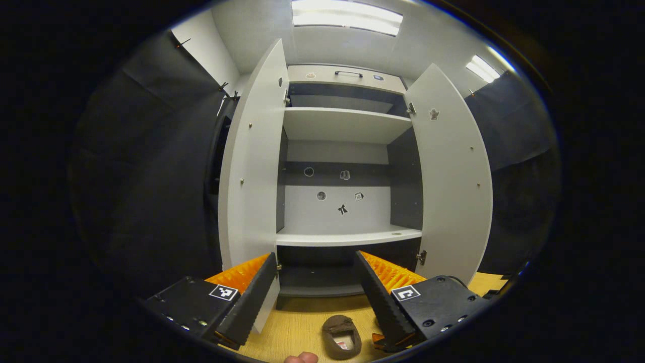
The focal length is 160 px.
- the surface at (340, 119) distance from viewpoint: 0.530 m.
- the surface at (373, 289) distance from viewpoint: 0.086 m.
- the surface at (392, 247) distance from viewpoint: 0.610 m.
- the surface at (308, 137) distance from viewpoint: 0.689 m.
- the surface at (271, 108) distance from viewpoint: 0.321 m.
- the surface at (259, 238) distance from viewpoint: 0.262 m.
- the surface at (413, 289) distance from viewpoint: 0.062 m.
